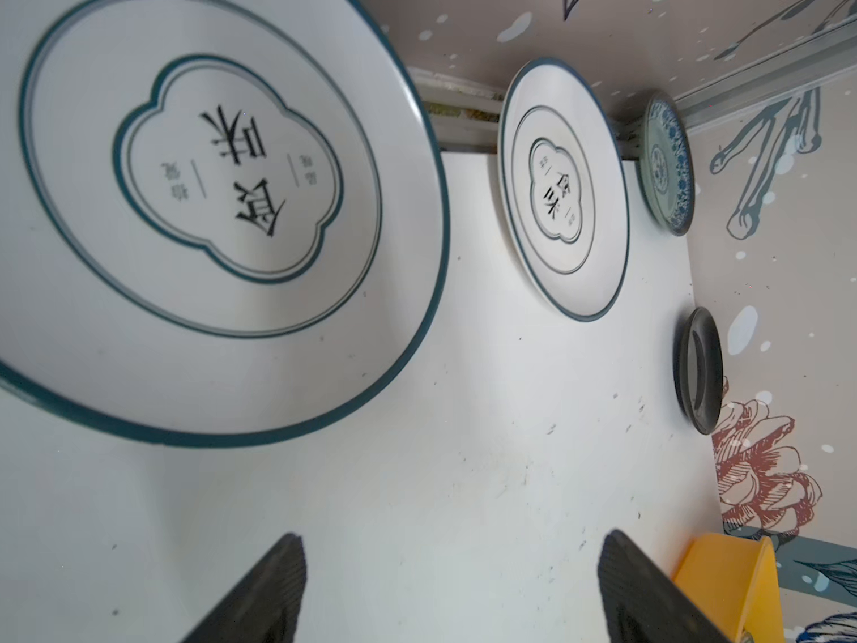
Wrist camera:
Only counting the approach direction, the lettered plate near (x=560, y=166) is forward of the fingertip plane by 25.7 centimeters.
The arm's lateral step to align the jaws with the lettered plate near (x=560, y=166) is 8.9 centimeters right.
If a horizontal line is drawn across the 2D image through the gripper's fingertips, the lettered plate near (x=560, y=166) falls above it.
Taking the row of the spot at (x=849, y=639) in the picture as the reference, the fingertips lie above it.
